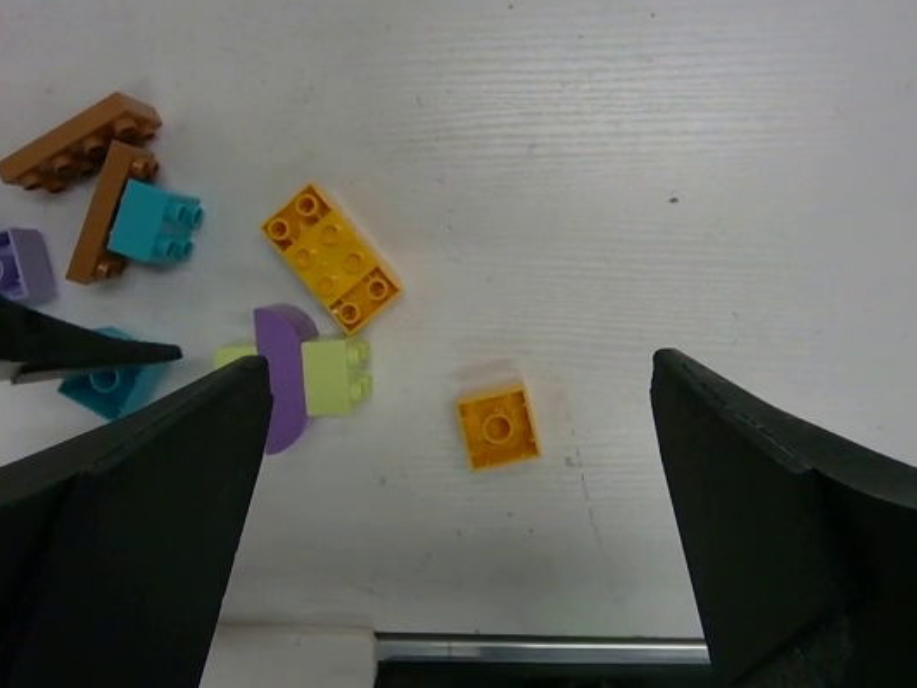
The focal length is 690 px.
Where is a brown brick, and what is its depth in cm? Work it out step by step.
Pixel: (71, 151)
Opposite edges: (18, 184), (149, 106)
Apparent size = √((149 - 18)² + (184 - 106)²) = 152 px
Real size ≈ 6.4 cm
Depth = focal length × real size / apparent size = 690 × 6.4 / 152 = 29.1 cm
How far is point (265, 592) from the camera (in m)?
0.324
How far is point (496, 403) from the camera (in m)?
0.303
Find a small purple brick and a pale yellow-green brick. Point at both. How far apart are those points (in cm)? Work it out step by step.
Small purple brick: at (282, 325), depth ≈ 29.0 cm
Pale yellow-green brick: at (335, 363), depth ≈ 28.9 cm
Gap across the image ≈ 2.8 cm
Depth gap = 29.0 - 28.9 = 0.1 cm
Straight-line distance = √(gap across the image² + depth gap²) = √(2.8² + 0.1²) = 2.8 cm
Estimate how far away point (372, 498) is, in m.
0.322
